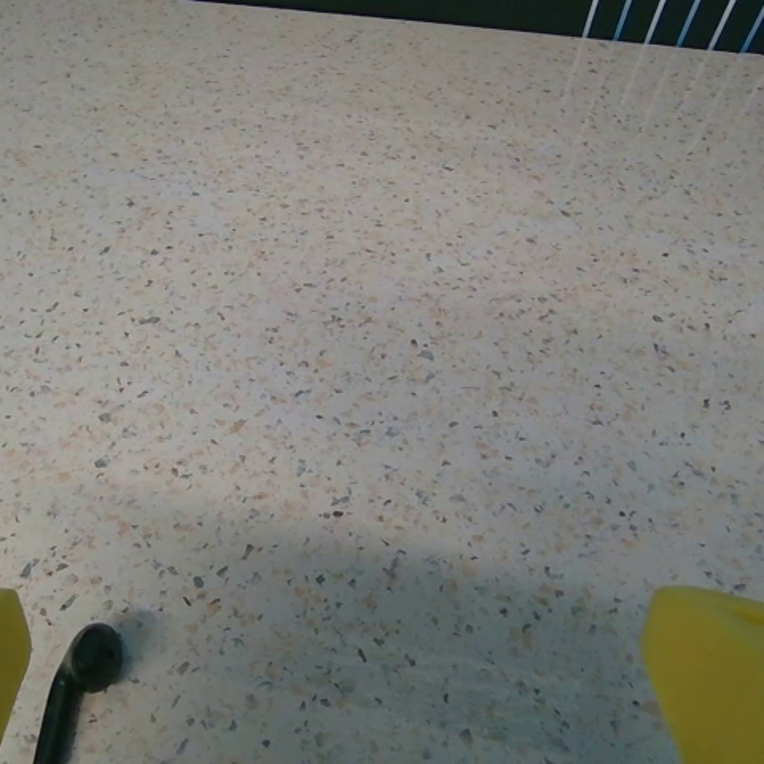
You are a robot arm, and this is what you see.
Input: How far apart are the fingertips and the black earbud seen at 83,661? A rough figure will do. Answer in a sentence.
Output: The black earbud seen at 83,661 is located 3 inches from the end effector's fingertips.
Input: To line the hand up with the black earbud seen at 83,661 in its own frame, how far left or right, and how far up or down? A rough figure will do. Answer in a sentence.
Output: Aligning the claw with the black earbud seen at 83,661 in the gripper frame takes 2 inches left and 2 inches down.
